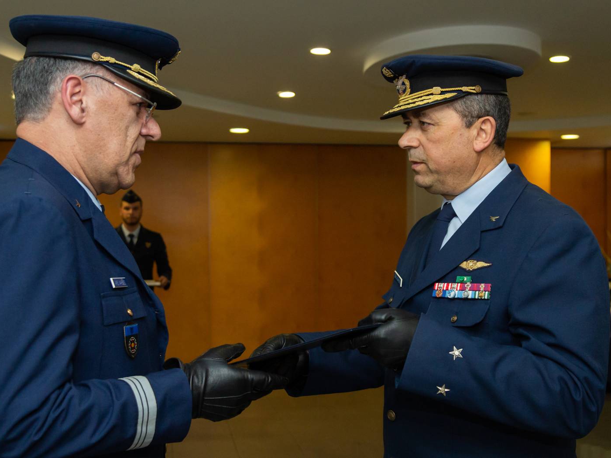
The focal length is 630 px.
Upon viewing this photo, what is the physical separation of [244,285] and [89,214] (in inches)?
270

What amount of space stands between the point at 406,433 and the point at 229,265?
652cm

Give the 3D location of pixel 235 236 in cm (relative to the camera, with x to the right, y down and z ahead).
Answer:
(-90, 9, 802)

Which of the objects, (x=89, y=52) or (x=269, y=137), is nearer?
(x=89, y=52)

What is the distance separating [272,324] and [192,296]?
109 cm

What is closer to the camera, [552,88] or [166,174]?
[552,88]

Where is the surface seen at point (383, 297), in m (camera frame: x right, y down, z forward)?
(0.25, 0.22, 2.04)

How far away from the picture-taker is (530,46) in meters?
4.16

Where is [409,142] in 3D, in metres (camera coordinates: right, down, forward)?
(0.29, -0.24, 1.77)

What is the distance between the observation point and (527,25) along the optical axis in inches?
159

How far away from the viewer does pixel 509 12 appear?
3802 millimetres

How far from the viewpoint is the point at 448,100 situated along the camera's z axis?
5.44 feet

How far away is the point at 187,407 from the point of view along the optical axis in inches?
46.6

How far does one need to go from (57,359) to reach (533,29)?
389 centimetres

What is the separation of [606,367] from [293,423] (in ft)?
13.4

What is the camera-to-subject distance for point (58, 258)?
3.39ft

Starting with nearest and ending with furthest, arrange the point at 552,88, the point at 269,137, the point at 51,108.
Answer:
the point at 51,108 → the point at 552,88 → the point at 269,137

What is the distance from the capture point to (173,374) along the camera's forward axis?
1.19m

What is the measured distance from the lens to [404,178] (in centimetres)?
854

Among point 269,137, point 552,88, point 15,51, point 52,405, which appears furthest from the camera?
point 269,137

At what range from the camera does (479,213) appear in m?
1.62

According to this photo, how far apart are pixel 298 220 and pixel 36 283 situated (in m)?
7.28

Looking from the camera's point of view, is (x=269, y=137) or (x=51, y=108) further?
(x=269, y=137)
